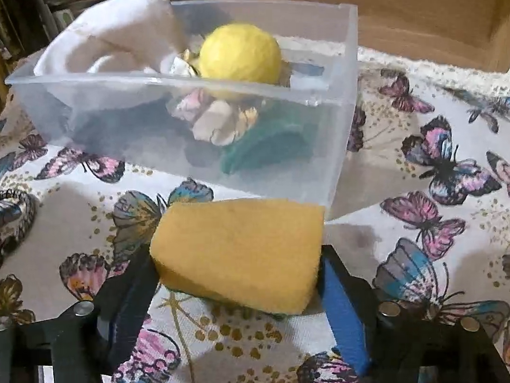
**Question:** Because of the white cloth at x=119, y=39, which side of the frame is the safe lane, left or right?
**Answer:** right

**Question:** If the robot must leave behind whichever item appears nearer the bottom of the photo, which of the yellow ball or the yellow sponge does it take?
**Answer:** the yellow ball

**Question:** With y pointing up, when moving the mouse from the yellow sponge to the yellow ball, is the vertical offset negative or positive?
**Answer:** positive

